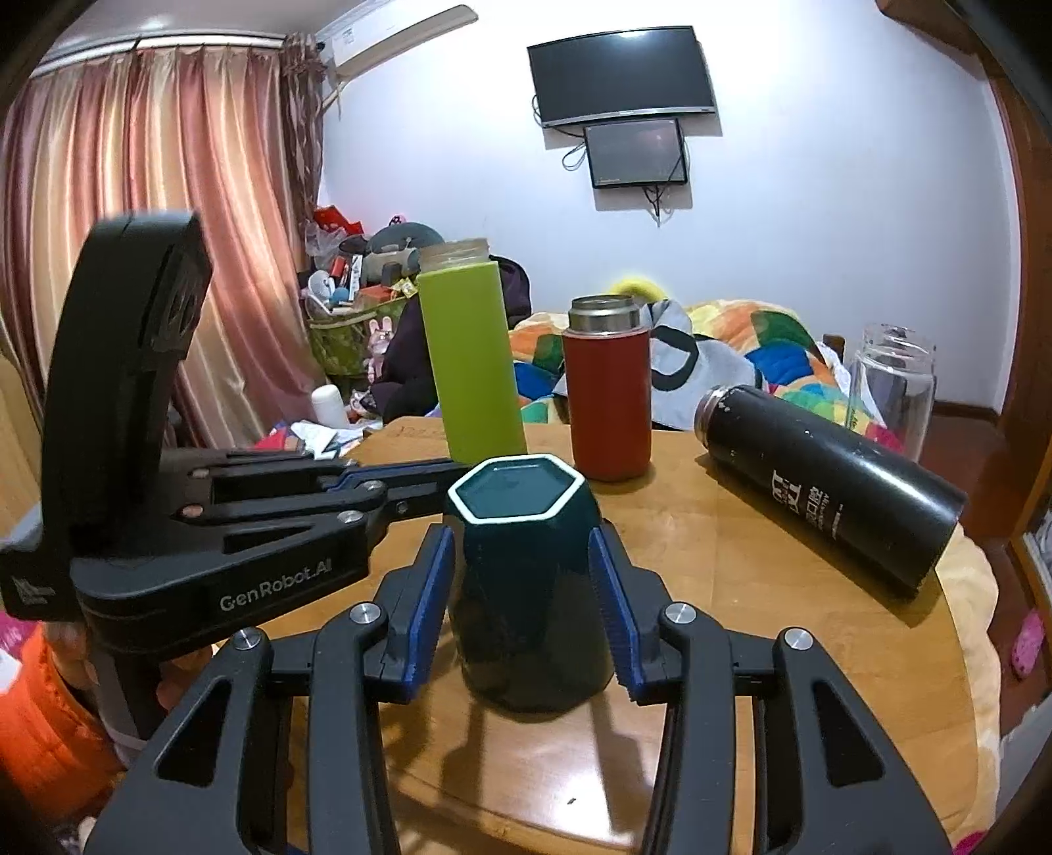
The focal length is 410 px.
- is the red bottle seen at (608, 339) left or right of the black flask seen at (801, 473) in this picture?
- left
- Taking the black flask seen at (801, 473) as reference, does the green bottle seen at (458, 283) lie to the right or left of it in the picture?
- left
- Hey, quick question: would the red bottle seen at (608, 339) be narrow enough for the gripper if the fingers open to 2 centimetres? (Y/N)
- N
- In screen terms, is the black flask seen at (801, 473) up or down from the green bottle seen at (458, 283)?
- down
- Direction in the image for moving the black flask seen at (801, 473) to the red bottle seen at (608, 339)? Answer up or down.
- up
